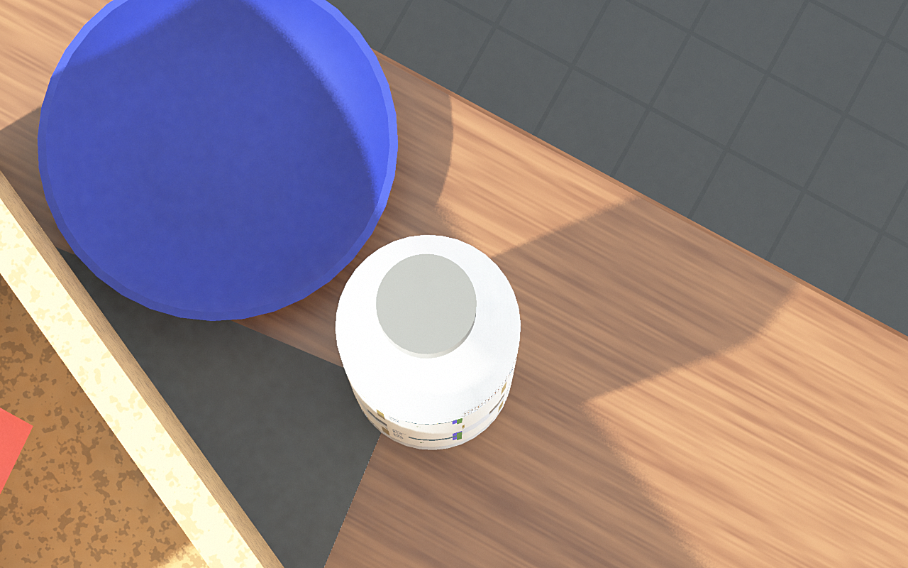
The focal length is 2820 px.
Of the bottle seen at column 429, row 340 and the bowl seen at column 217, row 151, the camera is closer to the bottle.
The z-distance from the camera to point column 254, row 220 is 102 centimetres.
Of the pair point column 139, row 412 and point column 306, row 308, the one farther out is point column 306, row 308.
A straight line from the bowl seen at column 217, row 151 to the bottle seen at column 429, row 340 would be 22 centimetres long.
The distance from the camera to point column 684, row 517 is 102 centimetres.
